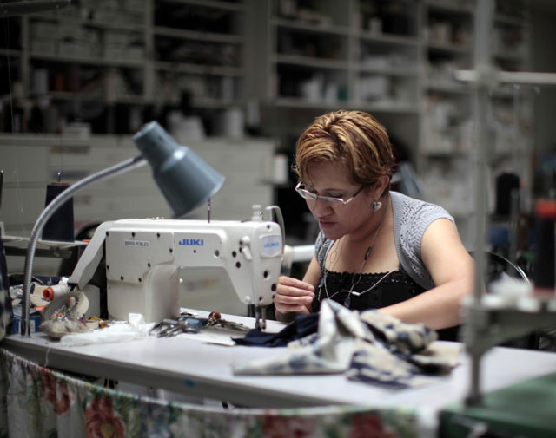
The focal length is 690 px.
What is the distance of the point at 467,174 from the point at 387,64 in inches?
56.9

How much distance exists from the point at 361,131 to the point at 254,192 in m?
3.42

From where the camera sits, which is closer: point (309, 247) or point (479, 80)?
point (479, 80)

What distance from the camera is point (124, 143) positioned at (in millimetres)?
4414

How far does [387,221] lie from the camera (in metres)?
1.88

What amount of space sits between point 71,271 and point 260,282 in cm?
64

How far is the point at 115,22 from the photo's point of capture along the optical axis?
4680 millimetres

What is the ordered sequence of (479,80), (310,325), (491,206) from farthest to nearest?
(491,206) > (310,325) > (479,80)

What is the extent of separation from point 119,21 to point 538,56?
5.19 meters

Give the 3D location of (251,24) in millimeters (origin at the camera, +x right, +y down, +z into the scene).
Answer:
(-211, -1547, 5473)

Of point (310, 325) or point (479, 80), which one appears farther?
point (310, 325)

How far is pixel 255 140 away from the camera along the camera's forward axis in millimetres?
5246

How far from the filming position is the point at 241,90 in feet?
18.2

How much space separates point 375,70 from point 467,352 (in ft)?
17.7

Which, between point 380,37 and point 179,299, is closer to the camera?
point 179,299

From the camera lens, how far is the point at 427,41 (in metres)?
6.56

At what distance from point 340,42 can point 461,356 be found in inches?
197

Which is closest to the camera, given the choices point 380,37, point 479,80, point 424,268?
point 479,80

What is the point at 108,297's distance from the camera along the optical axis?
5.95ft

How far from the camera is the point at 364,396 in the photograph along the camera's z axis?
1124 mm

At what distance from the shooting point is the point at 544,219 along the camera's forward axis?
1147 millimetres

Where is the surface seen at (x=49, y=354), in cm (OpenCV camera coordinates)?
(-51, 30, 155)

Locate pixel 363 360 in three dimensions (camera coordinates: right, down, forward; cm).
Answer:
(15, 25, 123)
